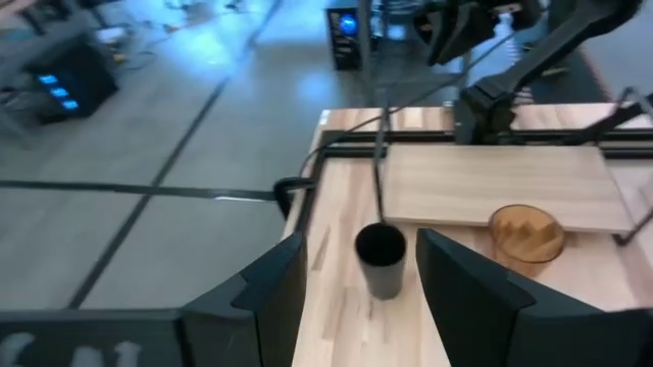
camera depth of the black cup (millimetres): 523
lateral correction for the black cup: right
